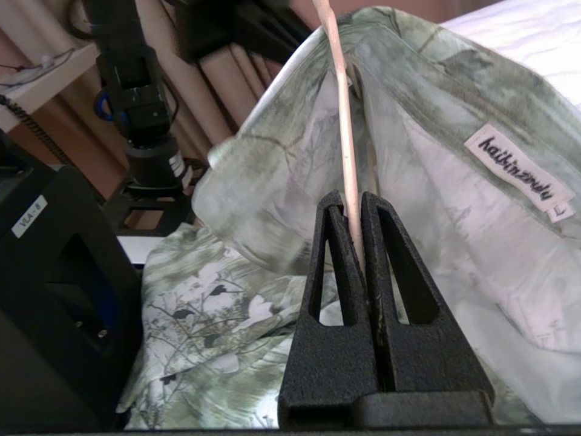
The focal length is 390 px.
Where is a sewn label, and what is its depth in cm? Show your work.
Pixel: (30, 215)
Opposite edges: (14, 234), (45, 198)
Apparent size = sqrt((45 - 14)^2 + (234 - 198)^2) = 48 px
Actual size: about 3.5 cm
Depth = focal length * actual size / apparent size = 390 * 3.5 / 48 = 28.4 cm
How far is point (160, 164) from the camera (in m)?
0.596
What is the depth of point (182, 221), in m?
0.575
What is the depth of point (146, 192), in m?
0.619
